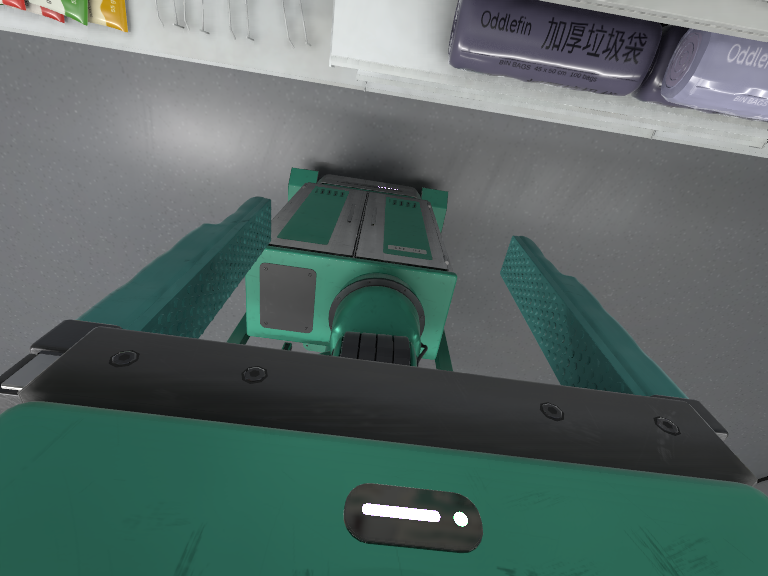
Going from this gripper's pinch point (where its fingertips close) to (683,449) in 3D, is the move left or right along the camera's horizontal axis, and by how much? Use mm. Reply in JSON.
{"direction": "right", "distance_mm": 53}

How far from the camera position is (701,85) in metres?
0.354

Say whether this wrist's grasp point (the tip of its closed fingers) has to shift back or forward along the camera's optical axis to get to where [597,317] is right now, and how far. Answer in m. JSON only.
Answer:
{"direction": "back", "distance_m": 0.072}

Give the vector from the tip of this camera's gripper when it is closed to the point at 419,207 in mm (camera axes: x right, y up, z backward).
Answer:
(98, 202, -874)

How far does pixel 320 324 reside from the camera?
765 millimetres

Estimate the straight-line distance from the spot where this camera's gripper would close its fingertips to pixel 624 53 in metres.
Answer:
0.367

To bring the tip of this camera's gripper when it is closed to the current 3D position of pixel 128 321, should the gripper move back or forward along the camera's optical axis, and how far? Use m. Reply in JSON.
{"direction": "back", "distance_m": 0.111}

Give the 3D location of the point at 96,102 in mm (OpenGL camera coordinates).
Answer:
(-977, 630, -1285)

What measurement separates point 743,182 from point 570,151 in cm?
65.3

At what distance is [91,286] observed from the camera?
1635mm

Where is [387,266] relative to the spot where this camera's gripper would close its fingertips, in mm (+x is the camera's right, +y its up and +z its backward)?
(3, 13, -497)

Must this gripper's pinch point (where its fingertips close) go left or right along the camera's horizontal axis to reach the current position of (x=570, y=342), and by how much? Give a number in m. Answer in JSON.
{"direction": "right", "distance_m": 0.063}

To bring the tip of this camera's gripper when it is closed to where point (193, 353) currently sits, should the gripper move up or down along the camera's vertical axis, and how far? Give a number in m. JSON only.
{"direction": "down", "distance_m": 0.040}

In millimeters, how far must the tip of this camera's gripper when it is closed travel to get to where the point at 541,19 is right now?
329

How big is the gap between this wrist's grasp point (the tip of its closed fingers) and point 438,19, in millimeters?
346

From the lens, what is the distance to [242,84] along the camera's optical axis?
125.0 cm

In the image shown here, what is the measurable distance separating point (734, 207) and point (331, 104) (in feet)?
5.005

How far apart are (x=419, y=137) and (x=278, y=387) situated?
4.488 ft

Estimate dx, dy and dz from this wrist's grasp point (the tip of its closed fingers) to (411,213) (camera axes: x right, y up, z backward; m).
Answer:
(0.070, 0.173, -0.809)

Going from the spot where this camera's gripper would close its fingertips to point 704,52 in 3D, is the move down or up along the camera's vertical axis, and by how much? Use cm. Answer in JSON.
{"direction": "up", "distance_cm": 18.6}
